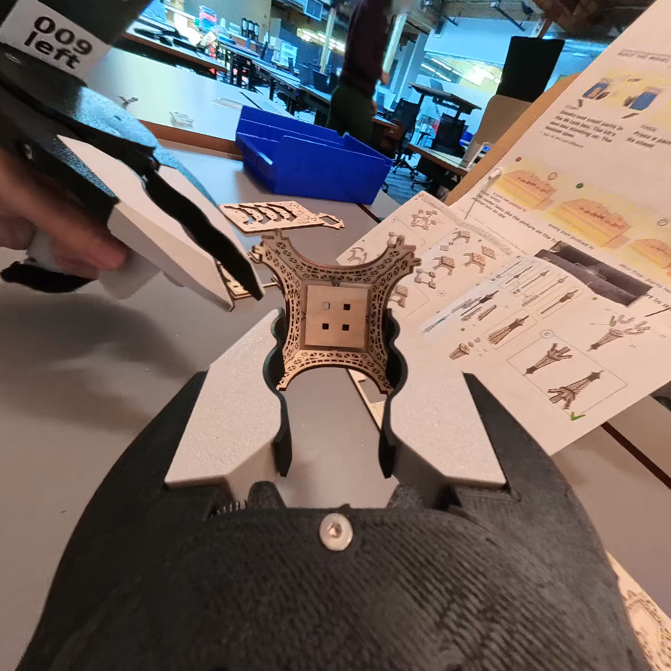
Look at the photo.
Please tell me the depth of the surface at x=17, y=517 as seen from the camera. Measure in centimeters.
Estimated at 13.7 cm.
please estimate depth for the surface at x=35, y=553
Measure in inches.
I'd say 5.1 in.
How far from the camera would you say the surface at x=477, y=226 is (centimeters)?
It's 36.7 cm away.
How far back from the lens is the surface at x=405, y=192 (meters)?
Somewhere near 3.986 m.
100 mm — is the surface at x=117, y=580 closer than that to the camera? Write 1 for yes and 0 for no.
1
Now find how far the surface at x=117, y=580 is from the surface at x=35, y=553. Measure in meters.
roughly 0.145 m
